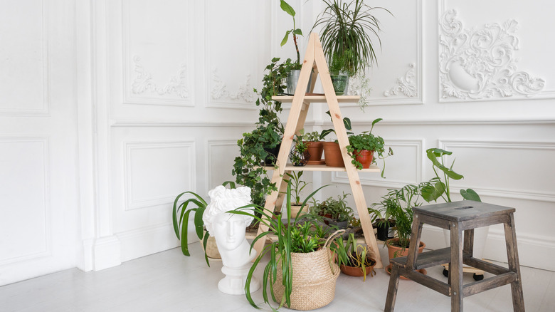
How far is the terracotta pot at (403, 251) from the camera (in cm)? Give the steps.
Edge pixels: (387, 249), (424, 243)
Physical span ~ 23.2 cm
Apparent span = sqrt((424 - 387)**2 + (249 - 243)**2) = 37 px
Focal length ~ 390 px
Distance = focal length * physical span / apparent span = 390 * 23.2 / 37 = 244.5 cm
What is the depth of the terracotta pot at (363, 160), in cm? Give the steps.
Edge pixels: (364, 149), (364, 168)
Physical span ~ 11.7 cm
Apparent span = 168 - 149 = 19 px
Distance = focal length * physical span / apparent span = 390 * 11.7 / 19 = 240.2 cm
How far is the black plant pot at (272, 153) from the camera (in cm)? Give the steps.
Edge pixels: (278, 143), (272, 166)
Physical span ~ 15.4 cm
Apparent span = sqrt((278 - 272)**2 + (166 - 143)**2) = 24 px
Distance = focal length * physical span / apparent span = 390 * 15.4 / 24 = 250.2 cm
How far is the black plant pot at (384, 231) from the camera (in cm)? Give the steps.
Edge pixels: (384, 219), (384, 241)
Physical span ~ 14.8 cm
Apparent span = 241 - 219 = 22 px
Distance = focal length * physical span / apparent span = 390 * 14.8 / 22 = 262.4 cm
